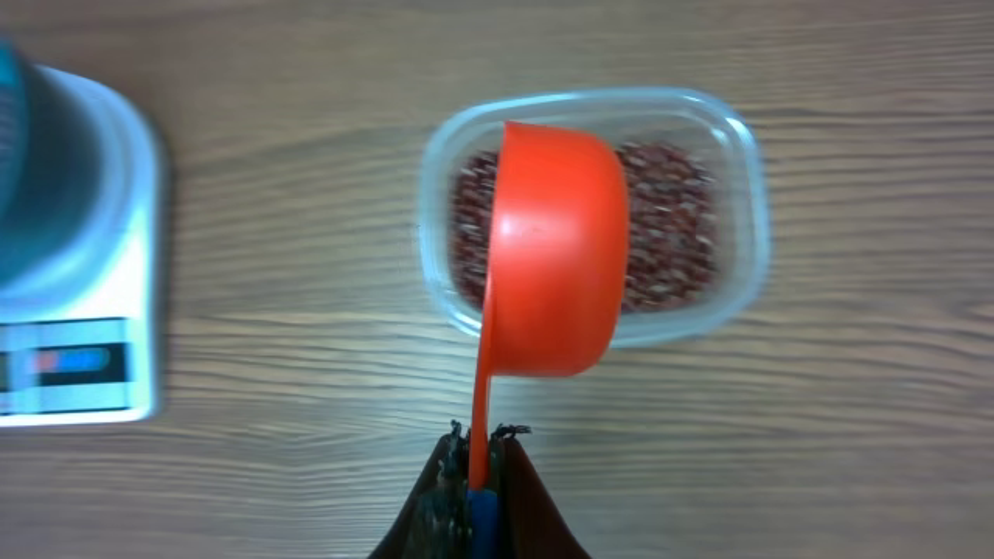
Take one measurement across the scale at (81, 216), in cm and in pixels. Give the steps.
Real span ≈ 20.9 cm
Opposite edges: (82, 78), (82, 423)
Span in the image = 423 − 78 = 345 px
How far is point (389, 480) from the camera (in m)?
0.294
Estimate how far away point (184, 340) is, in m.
0.316
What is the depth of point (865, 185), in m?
0.294
